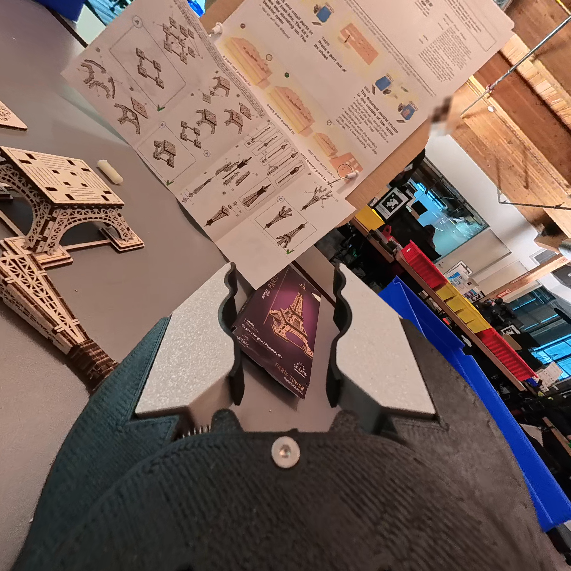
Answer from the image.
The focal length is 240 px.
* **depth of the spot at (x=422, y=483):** 4.5 cm
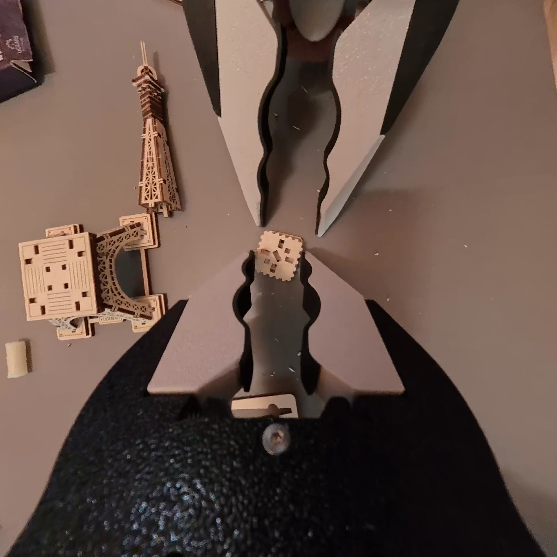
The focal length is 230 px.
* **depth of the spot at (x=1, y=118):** 18.0 cm
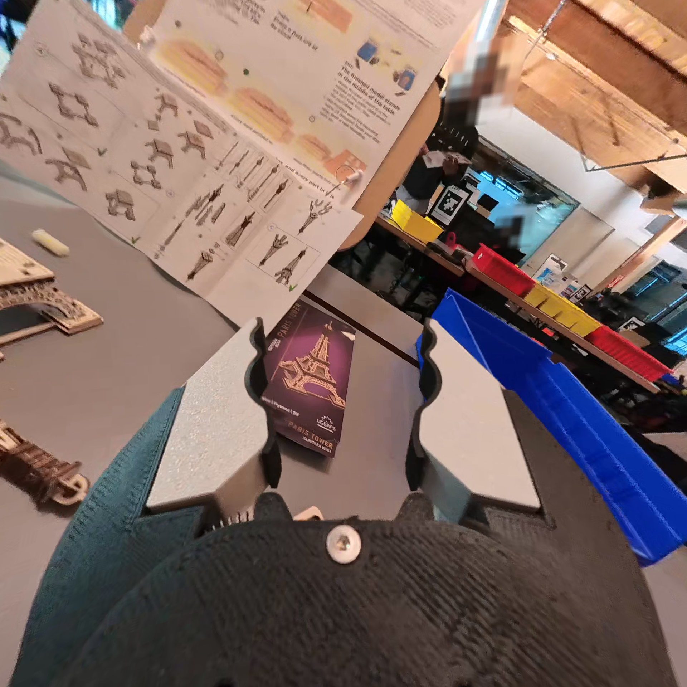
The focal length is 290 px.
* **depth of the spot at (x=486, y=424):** 7.6 cm
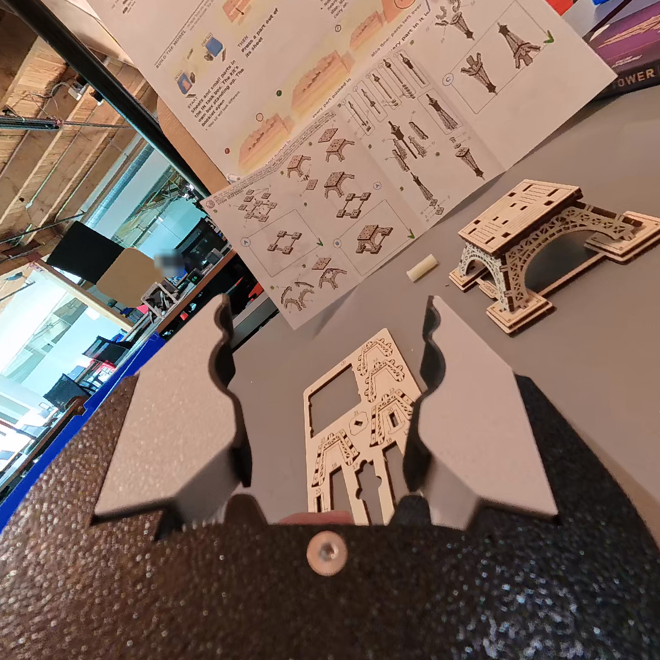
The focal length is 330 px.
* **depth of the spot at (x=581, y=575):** 5.1 cm
